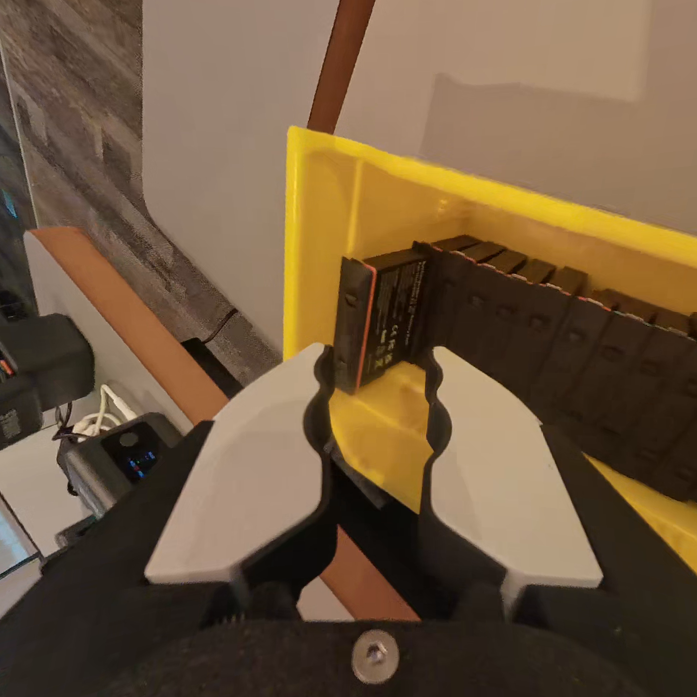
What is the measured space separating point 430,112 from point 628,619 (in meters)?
0.203

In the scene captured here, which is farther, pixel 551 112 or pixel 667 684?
pixel 551 112

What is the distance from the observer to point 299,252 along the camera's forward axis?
5.23 inches

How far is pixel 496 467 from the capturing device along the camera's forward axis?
0.078 metres

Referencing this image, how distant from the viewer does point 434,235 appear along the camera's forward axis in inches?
7.04

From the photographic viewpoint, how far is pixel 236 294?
34.5 cm

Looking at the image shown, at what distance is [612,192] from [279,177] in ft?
0.630

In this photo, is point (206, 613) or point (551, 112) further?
point (551, 112)

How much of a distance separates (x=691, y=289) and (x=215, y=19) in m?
0.291

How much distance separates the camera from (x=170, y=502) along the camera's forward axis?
0.241 ft

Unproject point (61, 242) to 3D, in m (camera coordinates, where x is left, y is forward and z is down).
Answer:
(0.218, 0.336, -0.079)

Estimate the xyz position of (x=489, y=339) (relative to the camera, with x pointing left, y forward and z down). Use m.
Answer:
(-0.059, 0.162, -0.003)

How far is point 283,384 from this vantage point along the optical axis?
0.349 feet

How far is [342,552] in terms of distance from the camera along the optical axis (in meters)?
0.243

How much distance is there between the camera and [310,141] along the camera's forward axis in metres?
0.116

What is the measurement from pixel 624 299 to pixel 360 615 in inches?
8.39

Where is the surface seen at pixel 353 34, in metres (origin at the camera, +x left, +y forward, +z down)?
(-0.004, 0.208, -0.150)

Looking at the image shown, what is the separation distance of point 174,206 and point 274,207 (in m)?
0.126

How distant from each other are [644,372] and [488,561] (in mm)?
106

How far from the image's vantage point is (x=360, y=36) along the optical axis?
0.676ft
